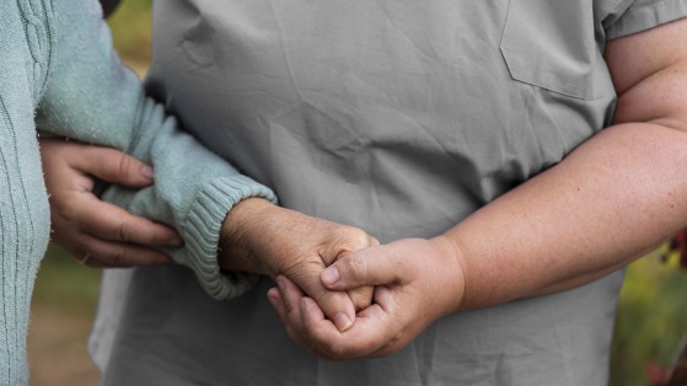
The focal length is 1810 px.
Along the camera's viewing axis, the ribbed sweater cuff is 1.52 meters out.
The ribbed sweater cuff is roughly 0.10 meters across.
